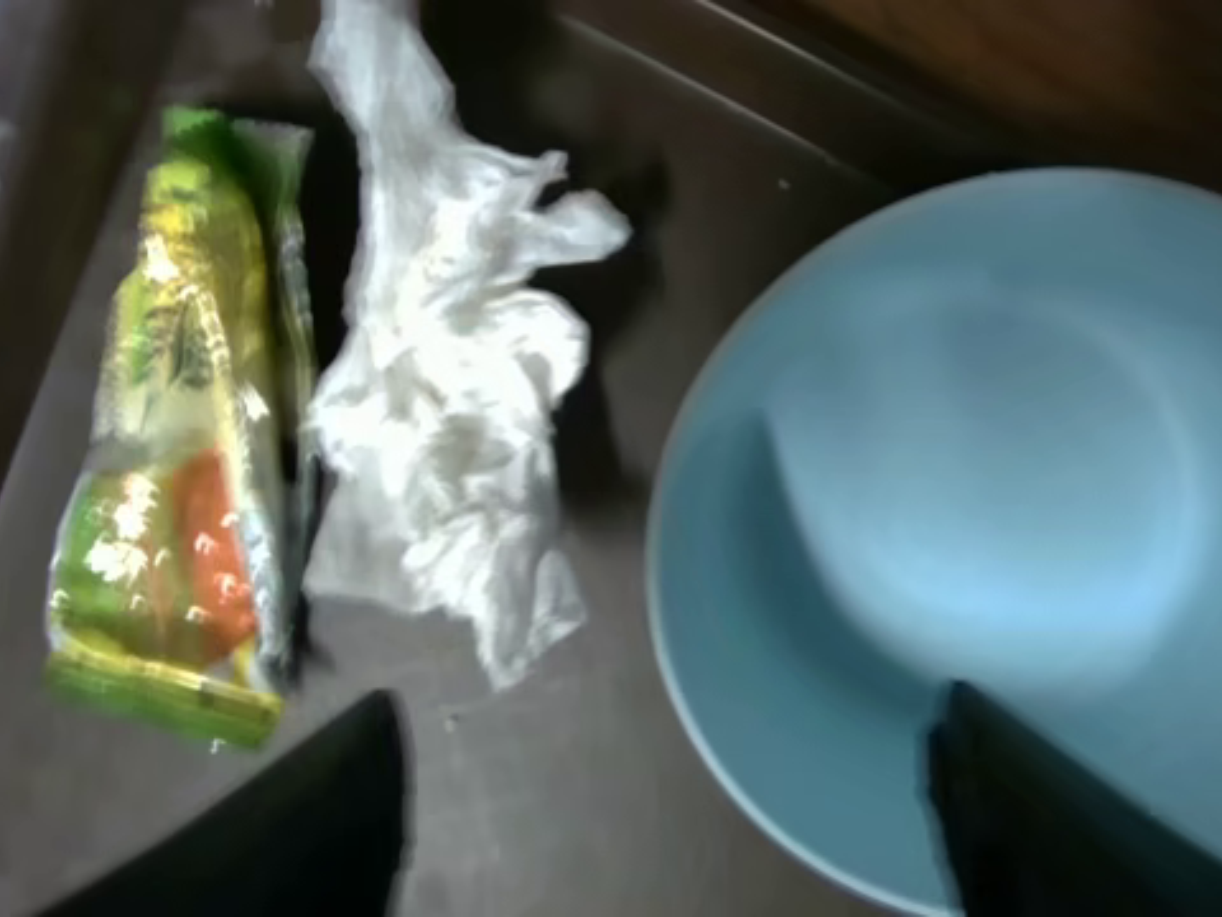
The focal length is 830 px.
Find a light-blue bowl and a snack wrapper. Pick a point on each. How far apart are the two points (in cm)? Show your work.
Light-blue bowl: at (1060, 467), depth ≈ 16.9 cm
Snack wrapper: at (179, 559), depth ≈ 18.3 cm
Offset in the image plane ≈ 19.0 cm
Depth offset = 18.3 - 16.9 = 1.4 cm
Straight-line distance = sqrt(offset in the image plane^2 + depth offset^2) = sqrt(19.0^2 + 1.4^2) = 19.1 cm
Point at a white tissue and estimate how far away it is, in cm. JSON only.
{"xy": [449, 378], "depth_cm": 15.7}
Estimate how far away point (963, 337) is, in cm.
16.7
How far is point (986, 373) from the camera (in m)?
0.168
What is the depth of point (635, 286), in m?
0.175
